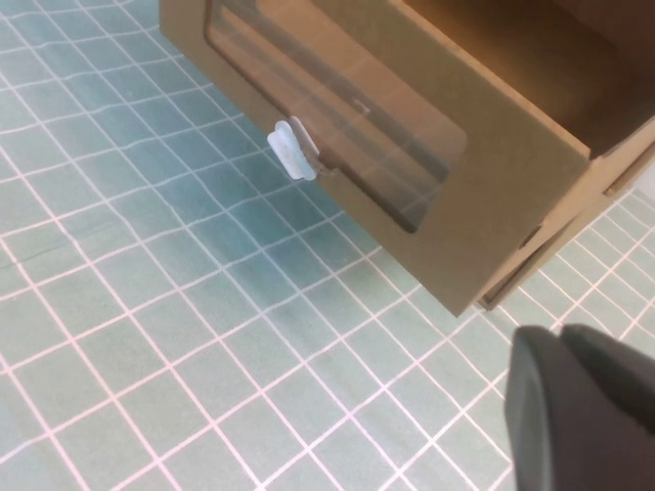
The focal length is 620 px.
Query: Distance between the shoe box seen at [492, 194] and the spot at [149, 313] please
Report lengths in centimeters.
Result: 25.3 centimeters
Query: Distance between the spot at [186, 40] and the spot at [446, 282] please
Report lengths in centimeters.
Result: 22.2 centimeters
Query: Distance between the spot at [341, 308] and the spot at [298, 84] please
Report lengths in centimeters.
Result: 19.7 centimeters
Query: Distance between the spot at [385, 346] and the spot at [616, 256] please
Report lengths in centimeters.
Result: 32.0 centimeters
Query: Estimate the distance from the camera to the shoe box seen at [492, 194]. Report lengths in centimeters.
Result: 26.7 centimeters.
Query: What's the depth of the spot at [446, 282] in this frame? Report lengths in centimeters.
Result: 31.9 centimeters.
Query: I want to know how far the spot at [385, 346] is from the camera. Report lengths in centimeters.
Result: Roughly 46.8 centimeters.
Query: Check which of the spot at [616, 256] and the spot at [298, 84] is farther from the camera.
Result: Probably the spot at [616, 256].
